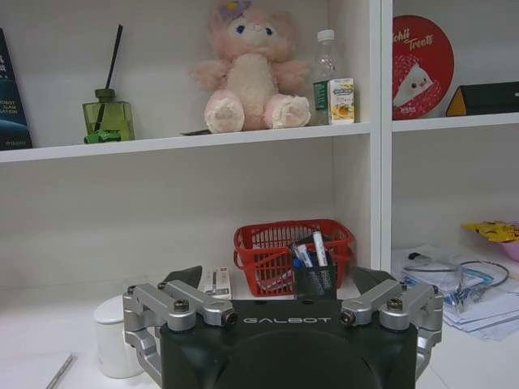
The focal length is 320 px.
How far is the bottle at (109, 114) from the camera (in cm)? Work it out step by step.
Actual size: about 10.0 cm
Edge pixels: (84, 117), (132, 113)
Size in the image = sqrt((132 - 84)^2 + (117 - 113)^2) = 48 px
Distance = focal length * actual size / size in the image = 320 * 10.0 / 48 = 66.7 cm
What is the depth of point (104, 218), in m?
0.780
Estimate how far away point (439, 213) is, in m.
0.832
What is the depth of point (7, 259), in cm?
78.6
